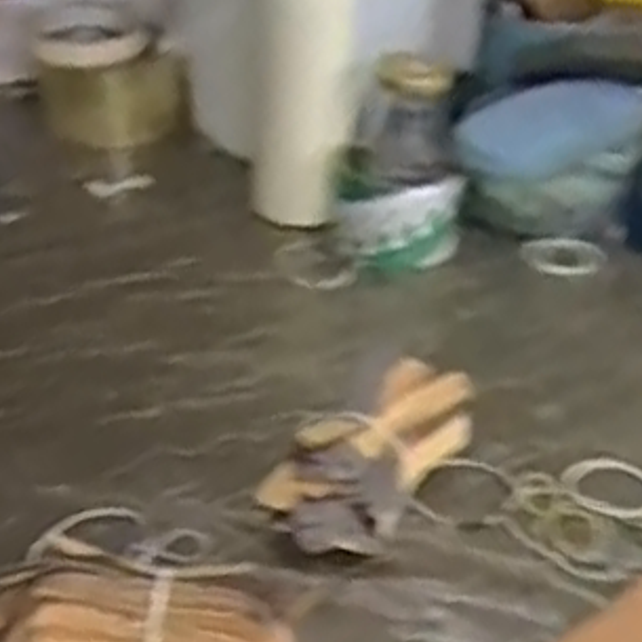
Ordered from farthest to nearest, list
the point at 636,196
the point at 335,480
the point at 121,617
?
the point at 636,196
the point at 335,480
the point at 121,617

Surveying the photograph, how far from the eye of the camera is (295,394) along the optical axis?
0.70 metres

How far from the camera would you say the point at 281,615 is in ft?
1.68

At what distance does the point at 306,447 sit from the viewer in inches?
22.58

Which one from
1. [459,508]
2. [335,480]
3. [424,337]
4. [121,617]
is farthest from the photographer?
[424,337]

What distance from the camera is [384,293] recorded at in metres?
0.79

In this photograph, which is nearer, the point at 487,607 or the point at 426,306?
the point at 487,607

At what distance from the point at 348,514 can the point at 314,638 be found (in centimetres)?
6.2

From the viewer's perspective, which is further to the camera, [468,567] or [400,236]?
[400,236]

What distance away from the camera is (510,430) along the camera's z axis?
66.9cm

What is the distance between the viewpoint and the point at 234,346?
74.0 cm

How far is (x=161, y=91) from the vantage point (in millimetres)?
945

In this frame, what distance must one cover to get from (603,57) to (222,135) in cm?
27.2

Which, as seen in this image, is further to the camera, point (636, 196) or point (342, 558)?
point (636, 196)

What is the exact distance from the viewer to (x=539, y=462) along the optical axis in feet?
2.15

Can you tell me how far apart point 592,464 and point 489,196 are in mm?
251

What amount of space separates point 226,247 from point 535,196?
209 mm

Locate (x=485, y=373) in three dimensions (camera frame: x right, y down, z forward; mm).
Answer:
(94, 30, 703)

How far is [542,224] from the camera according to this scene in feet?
2.74

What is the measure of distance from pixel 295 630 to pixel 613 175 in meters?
0.42

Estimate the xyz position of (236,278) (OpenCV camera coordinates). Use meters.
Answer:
(-0.054, -0.027, 0.796)

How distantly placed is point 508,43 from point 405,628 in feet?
1.63

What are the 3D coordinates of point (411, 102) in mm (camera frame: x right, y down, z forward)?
(57, -137, 781)
